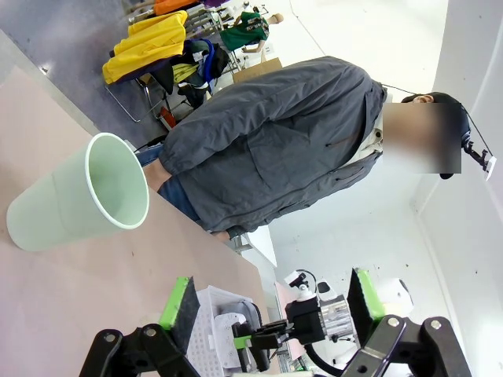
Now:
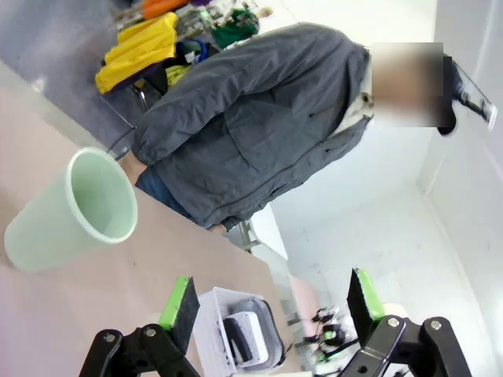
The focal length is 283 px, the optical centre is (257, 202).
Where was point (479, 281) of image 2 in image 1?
[464, 303]
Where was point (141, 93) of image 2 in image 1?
[146, 87]
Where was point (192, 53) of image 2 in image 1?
[200, 52]
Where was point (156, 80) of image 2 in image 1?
[161, 76]
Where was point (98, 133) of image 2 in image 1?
[100, 123]
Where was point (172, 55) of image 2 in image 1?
[180, 52]
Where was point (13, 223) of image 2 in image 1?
[19, 200]
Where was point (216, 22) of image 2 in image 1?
[226, 24]
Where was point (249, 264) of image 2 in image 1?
[242, 268]
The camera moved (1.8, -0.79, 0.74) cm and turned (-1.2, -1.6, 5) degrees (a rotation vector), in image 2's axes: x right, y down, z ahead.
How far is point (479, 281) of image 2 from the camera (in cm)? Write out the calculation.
Match in image 1: (464, 303)
Lens distortion: too large to triangulate
Depth ≈ 230.8 cm
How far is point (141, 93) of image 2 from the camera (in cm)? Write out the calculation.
Match in image 1: (146, 87)
Lens distortion: too large to triangulate
Depth ≈ 239.6 cm
